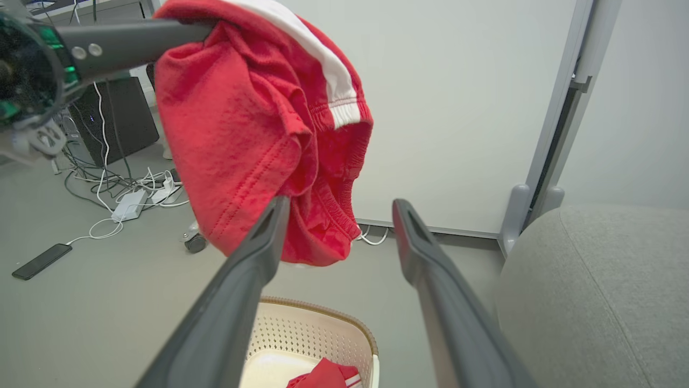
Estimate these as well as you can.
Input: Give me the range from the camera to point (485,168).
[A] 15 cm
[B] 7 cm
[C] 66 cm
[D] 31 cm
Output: C
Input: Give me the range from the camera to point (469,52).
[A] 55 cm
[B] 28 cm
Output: A
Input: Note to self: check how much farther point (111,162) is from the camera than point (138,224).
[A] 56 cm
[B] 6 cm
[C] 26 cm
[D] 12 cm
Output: A
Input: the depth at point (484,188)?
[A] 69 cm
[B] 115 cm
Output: A
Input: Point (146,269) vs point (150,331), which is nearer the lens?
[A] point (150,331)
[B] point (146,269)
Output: A
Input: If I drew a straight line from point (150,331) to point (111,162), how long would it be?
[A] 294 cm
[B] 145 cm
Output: B
